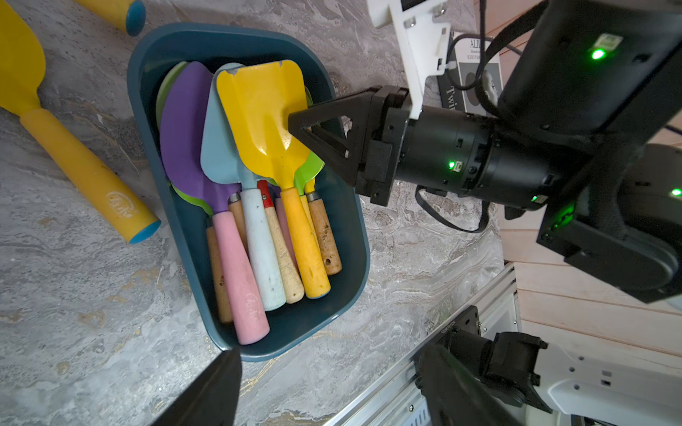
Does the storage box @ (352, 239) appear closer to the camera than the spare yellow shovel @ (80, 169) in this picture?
No.

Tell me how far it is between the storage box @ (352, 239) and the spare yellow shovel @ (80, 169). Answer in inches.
8.9 inches or so.

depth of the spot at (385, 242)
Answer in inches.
It's 14.7 inches away.

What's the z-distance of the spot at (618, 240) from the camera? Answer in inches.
Its depth is about 5.5 inches.

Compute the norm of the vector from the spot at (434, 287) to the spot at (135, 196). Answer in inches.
It comes to 17.1 inches.

